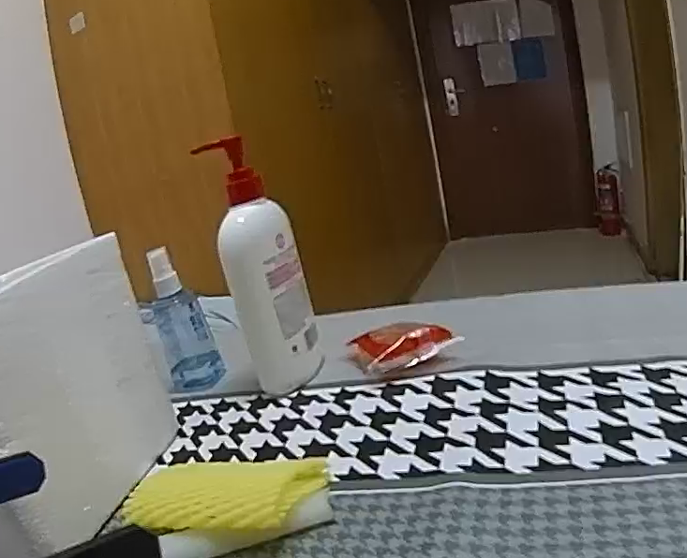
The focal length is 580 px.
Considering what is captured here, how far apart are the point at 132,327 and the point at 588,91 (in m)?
3.649

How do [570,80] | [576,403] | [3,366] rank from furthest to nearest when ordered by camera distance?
[570,80] > [576,403] > [3,366]

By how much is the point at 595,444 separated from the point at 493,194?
3663 millimetres

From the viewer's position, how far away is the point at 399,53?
3.264 metres

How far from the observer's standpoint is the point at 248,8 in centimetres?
159.3

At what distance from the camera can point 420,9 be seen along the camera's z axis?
355.1 centimetres

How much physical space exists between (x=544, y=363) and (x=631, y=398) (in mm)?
77

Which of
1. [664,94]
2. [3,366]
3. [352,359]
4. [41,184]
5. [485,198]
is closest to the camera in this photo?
[3,366]

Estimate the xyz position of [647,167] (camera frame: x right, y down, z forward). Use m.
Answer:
(1.398, -0.605, 2.450)

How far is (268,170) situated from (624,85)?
210.5 cm

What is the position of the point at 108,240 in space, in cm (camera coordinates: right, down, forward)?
(-16.3, -3.4, 37.7)

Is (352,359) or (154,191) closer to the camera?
(352,359)

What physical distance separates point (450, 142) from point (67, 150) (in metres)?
2.676

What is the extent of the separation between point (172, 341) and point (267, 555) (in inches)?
10.45

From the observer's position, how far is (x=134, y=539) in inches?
5.85

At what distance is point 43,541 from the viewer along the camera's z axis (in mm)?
273

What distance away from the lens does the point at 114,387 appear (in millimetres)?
359

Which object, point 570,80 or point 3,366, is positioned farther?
point 570,80

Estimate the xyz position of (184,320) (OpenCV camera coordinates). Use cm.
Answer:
(-13.8, 3.1, 48.5)

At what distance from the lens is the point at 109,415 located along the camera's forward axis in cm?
34.9

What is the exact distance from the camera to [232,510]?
260 millimetres

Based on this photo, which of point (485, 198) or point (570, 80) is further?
point (485, 198)

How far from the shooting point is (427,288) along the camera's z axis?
3045 millimetres
